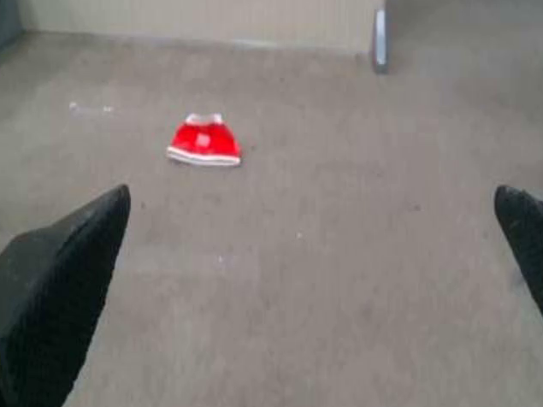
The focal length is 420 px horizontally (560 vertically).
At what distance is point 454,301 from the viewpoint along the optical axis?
0.659 m

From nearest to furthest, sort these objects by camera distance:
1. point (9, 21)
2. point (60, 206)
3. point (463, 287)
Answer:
point (463, 287)
point (60, 206)
point (9, 21)

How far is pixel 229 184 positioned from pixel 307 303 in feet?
0.982

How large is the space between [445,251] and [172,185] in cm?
53.6

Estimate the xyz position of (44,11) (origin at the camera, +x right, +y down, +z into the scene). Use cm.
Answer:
(-81.8, -52.1, 152.1)

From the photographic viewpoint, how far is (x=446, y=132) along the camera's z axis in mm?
1033

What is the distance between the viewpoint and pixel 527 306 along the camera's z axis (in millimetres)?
650

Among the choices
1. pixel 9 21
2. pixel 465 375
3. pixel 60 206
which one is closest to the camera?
pixel 465 375

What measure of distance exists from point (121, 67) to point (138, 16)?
27.9 centimetres

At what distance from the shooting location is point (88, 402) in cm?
54.7

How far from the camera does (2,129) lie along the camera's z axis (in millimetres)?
1028

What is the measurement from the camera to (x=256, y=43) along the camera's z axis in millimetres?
1447

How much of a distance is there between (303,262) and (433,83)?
2.466 feet

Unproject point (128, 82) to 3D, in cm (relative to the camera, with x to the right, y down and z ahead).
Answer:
(-40.9, -26.1, 121.1)

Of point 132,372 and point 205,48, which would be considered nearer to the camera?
point 132,372

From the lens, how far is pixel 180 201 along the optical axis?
0.841m

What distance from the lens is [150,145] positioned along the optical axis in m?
0.983

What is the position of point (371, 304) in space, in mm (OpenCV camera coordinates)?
(155, 118, 657)

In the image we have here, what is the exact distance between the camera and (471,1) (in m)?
1.860

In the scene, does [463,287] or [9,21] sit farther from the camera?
[9,21]

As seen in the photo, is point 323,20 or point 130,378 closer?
point 130,378

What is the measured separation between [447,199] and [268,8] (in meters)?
0.831

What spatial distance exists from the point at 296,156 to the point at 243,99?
26.7 centimetres
